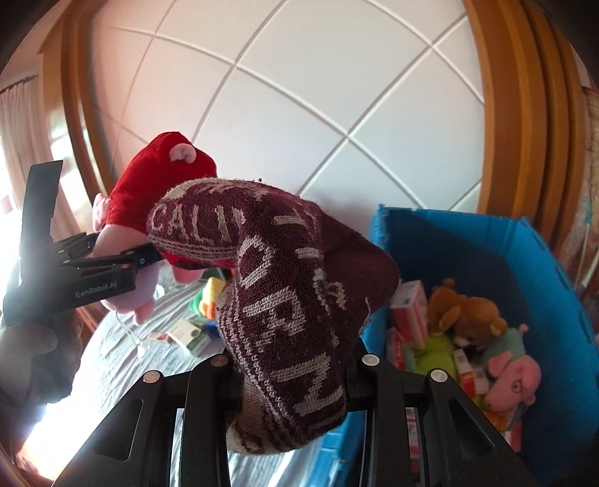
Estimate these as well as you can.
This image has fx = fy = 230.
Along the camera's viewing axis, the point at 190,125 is 65.8 cm out.
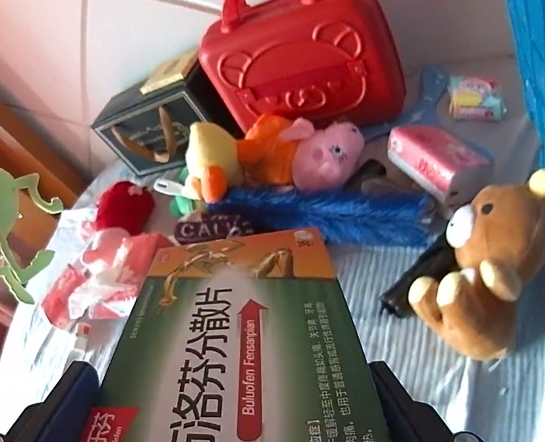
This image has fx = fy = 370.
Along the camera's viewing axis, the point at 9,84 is 78.6 cm out.
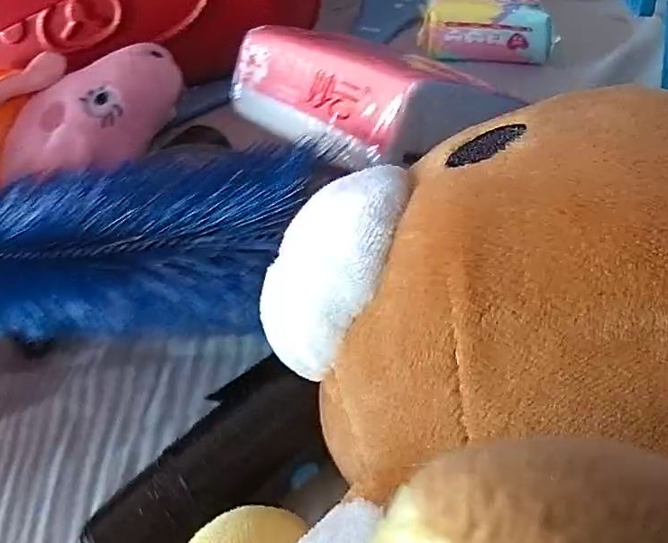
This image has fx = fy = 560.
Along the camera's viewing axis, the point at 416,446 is 7.5 cm out.
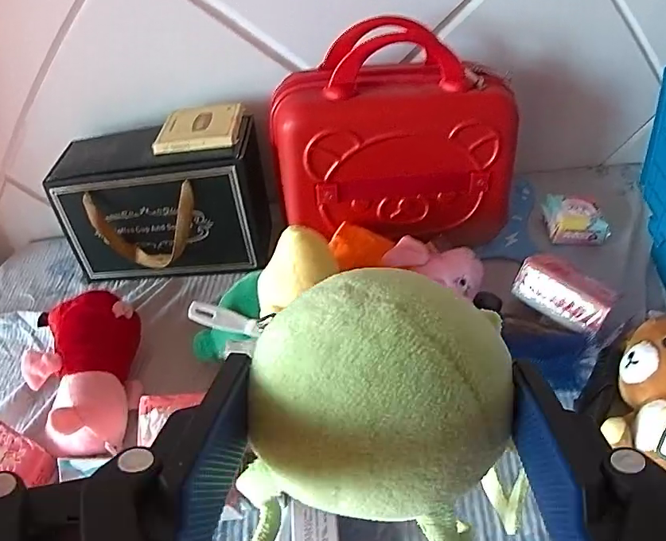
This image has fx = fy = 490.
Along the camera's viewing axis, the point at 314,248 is 45.8 cm out.
